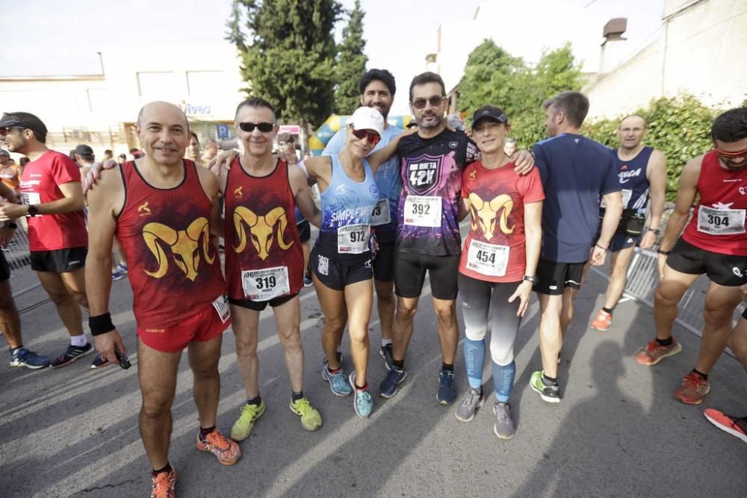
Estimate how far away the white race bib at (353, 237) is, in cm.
248.8
